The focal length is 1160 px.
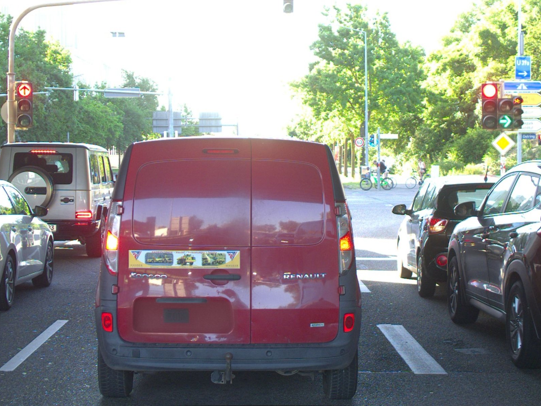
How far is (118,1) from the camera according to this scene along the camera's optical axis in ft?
93.7

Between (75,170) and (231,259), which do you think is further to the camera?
(75,170)

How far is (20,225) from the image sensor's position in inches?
502

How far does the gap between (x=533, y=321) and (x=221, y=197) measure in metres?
2.90

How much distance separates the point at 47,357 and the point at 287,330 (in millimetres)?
2987

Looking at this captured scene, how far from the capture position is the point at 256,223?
23.9 ft

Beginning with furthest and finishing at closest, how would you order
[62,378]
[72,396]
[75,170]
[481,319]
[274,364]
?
[75,170], [481,319], [62,378], [72,396], [274,364]

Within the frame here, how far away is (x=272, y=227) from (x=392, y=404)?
60.0 inches

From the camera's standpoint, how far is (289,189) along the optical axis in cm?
731

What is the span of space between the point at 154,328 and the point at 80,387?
1.39 meters

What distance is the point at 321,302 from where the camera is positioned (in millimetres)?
7327

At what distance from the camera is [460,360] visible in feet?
32.0

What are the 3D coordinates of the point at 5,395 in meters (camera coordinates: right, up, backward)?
(-1.84, -1.32, -8.01)

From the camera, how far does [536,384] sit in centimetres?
876

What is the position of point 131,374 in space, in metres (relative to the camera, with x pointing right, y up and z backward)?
(-0.88, -1.08, -7.33)

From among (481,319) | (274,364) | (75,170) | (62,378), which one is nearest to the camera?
(274,364)

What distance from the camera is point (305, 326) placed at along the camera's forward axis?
23.9 feet

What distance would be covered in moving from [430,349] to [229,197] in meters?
3.73

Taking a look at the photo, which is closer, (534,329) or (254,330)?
(254,330)

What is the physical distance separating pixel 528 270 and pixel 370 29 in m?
67.6

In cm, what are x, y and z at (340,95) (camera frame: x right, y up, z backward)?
(479, 728, -7926)

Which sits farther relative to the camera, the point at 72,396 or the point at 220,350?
the point at 72,396

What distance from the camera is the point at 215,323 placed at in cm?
726
